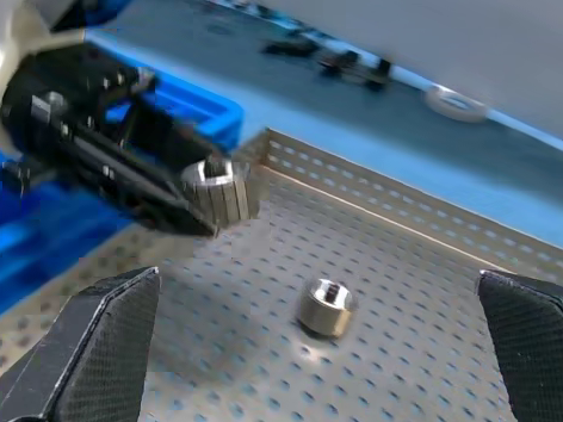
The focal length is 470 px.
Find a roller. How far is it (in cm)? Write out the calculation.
Location: (326, 306)
Edges: (299, 298), (351, 317)
Size in pixels = sqrt((351 - 299)**2 + (317 - 298)**2) = 55 px
True size ~ 3.5 cm
Distance from the camera = focal length * true size / size in pixels = 470 * 3.5 / 55 = 29.9 cm
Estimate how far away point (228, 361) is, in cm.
27.8
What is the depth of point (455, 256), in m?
0.41
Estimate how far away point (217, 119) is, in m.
0.40
